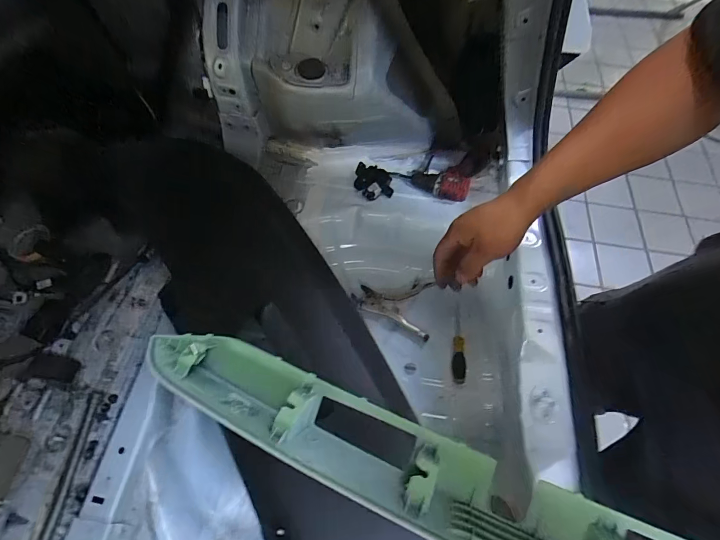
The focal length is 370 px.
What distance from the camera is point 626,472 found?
0.67 metres

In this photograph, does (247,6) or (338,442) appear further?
(247,6)

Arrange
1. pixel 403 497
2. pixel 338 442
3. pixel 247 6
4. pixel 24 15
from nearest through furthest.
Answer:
pixel 403 497 < pixel 338 442 < pixel 247 6 < pixel 24 15

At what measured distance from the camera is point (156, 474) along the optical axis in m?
0.66

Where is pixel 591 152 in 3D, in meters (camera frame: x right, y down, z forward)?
(0.255, -0.129, 0.411)

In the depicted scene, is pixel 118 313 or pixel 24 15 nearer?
pixel 118 313

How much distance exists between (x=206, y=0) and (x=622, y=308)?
97.5cm

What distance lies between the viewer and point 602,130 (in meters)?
0.41

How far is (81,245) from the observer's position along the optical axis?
90.6 cm

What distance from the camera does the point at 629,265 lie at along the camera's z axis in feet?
5.52

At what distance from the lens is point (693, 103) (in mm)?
388

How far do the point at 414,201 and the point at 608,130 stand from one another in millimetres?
568

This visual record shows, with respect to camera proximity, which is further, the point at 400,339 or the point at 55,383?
the point at 400,339

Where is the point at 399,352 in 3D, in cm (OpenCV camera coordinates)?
(9.7, 20.1, 91.4)

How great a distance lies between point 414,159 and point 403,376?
1.881 feet

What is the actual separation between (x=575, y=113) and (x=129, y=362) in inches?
100.22

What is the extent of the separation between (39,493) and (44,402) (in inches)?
6.12

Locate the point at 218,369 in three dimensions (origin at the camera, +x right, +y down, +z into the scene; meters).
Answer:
(-0.142, 0.100, 0.376)

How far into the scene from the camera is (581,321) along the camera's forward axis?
651 mm

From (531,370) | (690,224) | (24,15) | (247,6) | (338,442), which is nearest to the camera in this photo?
(338,442)

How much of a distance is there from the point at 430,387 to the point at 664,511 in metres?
0.47

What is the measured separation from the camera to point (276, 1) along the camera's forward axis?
79.1cm

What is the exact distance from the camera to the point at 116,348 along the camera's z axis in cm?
74.7
